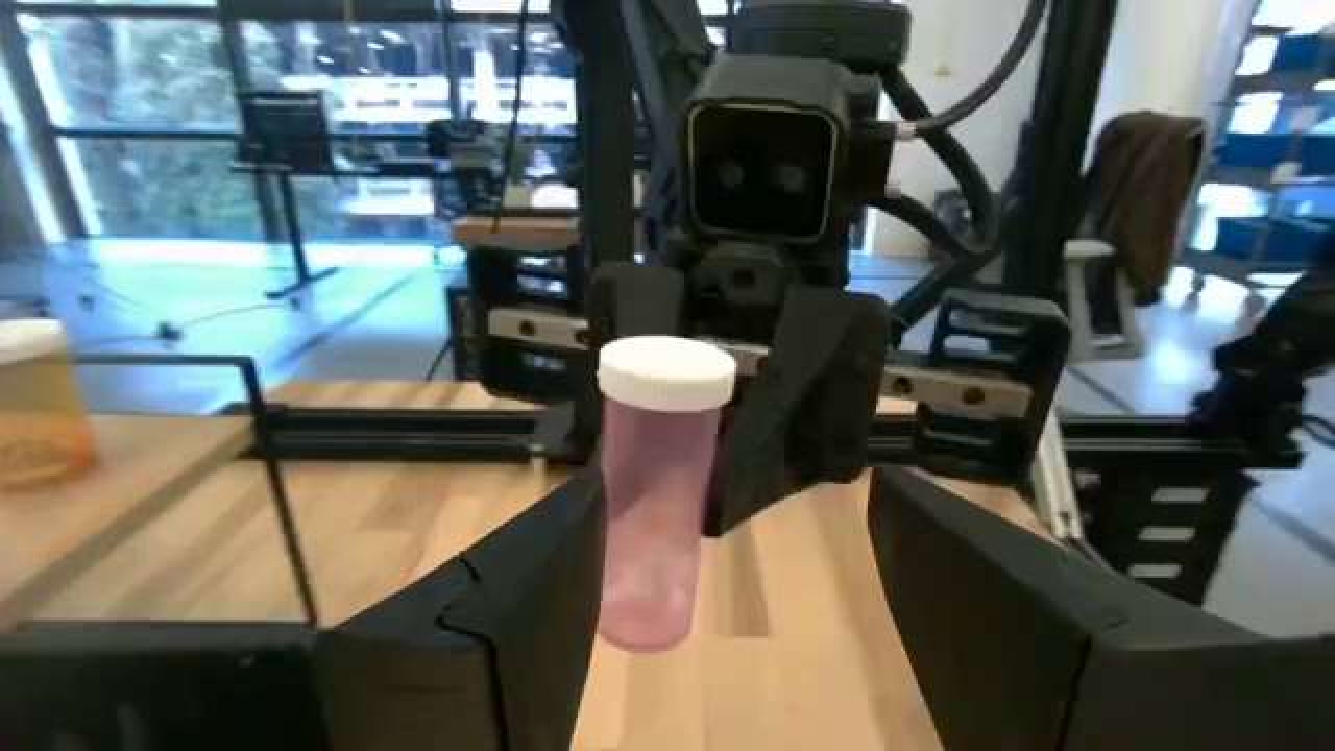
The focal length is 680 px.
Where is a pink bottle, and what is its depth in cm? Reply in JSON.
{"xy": [664, 374], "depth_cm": 12.4}
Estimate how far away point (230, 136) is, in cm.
407.0
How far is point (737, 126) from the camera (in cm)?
19.4
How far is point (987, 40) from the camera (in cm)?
394.3
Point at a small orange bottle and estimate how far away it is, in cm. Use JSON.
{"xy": [49, 455], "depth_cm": 29.6}
